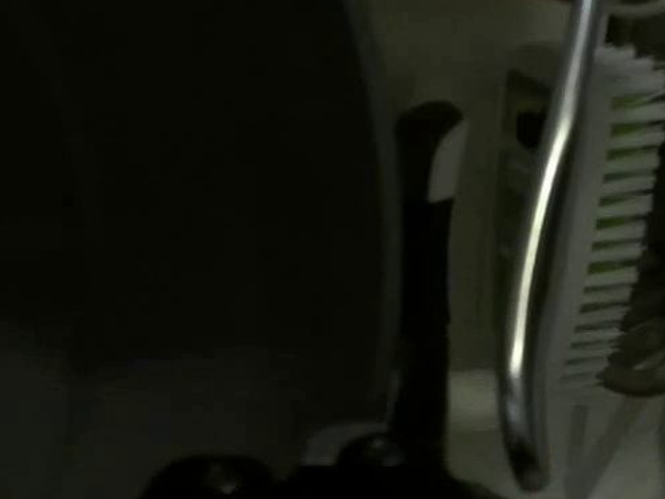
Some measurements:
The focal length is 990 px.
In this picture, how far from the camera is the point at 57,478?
155 mm
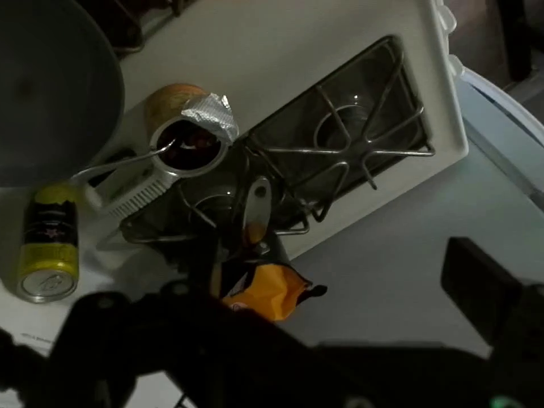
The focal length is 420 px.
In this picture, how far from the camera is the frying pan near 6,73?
361 mm
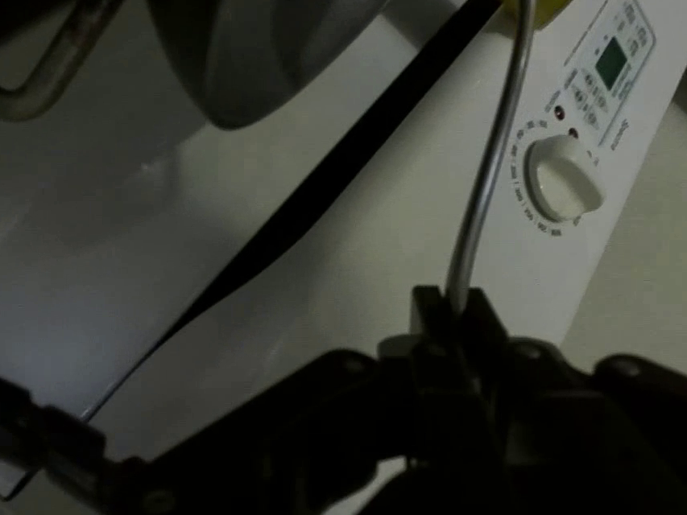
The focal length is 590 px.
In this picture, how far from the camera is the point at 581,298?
354 mm
